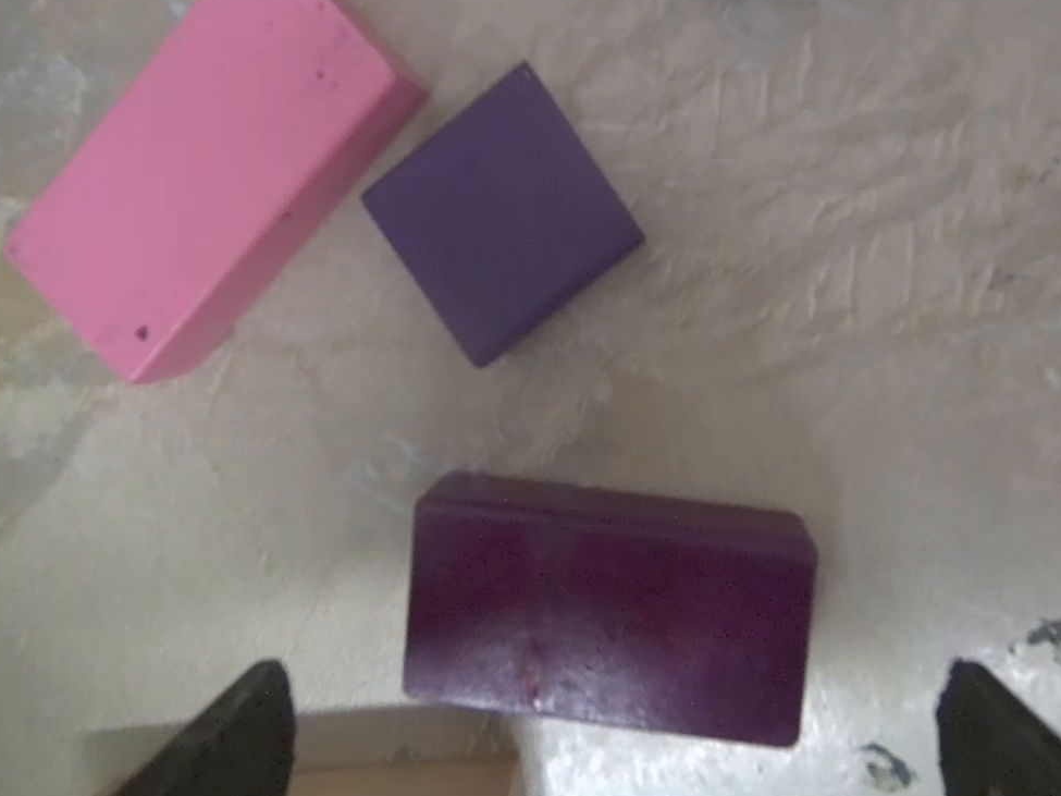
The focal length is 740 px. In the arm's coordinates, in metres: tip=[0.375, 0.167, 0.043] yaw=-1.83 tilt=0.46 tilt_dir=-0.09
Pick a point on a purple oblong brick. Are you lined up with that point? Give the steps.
Purple oblong brick: pixel (607, 609)
Where the gripper would land: (631, 663)
Gap right in the picture ≈ -0.004 m
Gap up in the picture ≈ 0.007 m
Picture right, in the arm's axes = (cos(yaw), sin(yaw)) = (cos(-1.83), sin(-1.83)) = (-0.256, -0.967)
Picture up, in the arm's axes = (-sin(yaw), cos(yaw)) = (0.967, -0.256)
Move = gap right × picture right + gap up × picture up = -0.004 × (-0.256, -0.967) + 0.007 × (0.967, -0.256) = (0.008, 0.002) m
Goal = tip + move = (0.375, 0.167) + (0.008, 0.002) = (0.383, 0.169) m
Length of the move = √(0.008² + 0.002²) = 0.008 m
Lined up (within 0.02 m)? 0.008 < 0.02, so yes
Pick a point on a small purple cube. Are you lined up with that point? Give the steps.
Small purple cube: pixel (500, 216)
Where the gripper would land: (631, 663)
Gap right in the picture ≈ -0.020 m
Gap up in the picture ≈ 0.062 m
Picture right, in the arm's axes = (cos(yaw), sin(yaw)) = (cos(-1.83), sin(-1.83)) = (-0.256, -0.967)
Picture up, in the arm's axes = (-sin(yaw), cos(yaw)) = (0.967, -0.256)
Move = gap right × picture right + gap up × picture up = -0.020 × (-0.256, -0.967) + 0.062 × (0.967, -0.256) = (0.065, 0.003) m
Goal = tip + move = (0.375, 0.167) + (0.065, 0.003) = (0.440, 0.170) m
Length of the move = √(0.065² + 0.003²) = 0.065 m
Lined up (within 0.02 m)? 0.065 ≥ 0.02, so no
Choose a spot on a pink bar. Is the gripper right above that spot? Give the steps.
Pink bar: pixel (214, 163)
Where the gripper would land: (631, 663)
Gap right in the picture ≈ -0.062 m
Gap up in the picture ≈ 0.069 m
Picture right, in the arm's axes = (cos(yaw), sin(yaw)) = (cos(-1.83), sin(-1.83)) = (-0.256, -0.967)
Picture up, in the arm's axes = (-sin(yaw), cos(yaw)) = (0.967, -0.256)
Move = gap right × picture right + gap up × picture up = -0.062 × (-0.256, -0.967) + 0.069 × (0.967, -0.256) = (0.083, 0.042) m
Goal = tip + move = (0.375, 0.167) + (0.083, 0.042) = (0.458, 0.209) m
Length of the move = √(0.083² + 0.042²) = 0.093 m
Lined up (within 0.02 m)? 0.093 ≥ 0.02, so no
